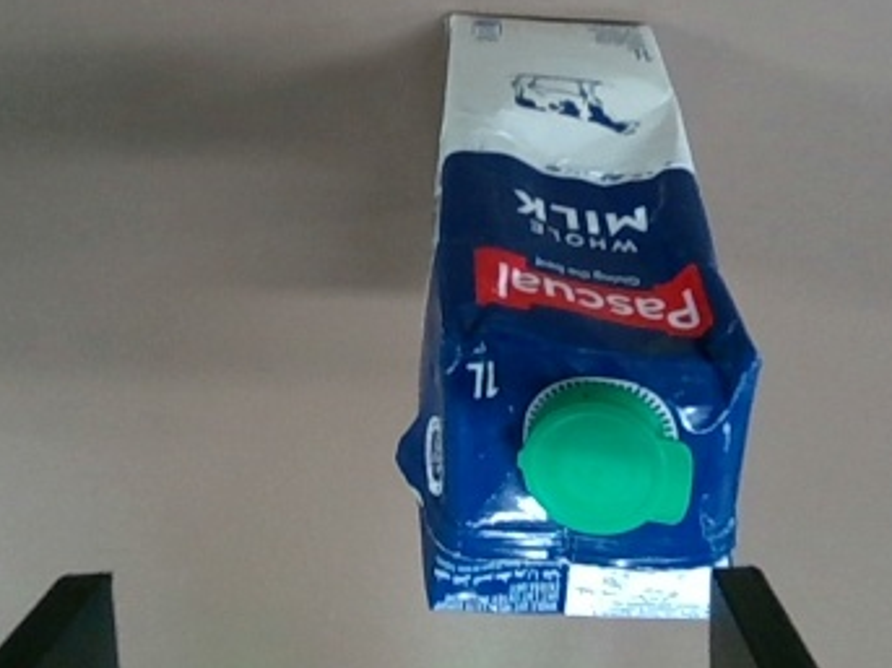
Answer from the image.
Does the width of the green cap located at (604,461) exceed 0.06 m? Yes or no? No.
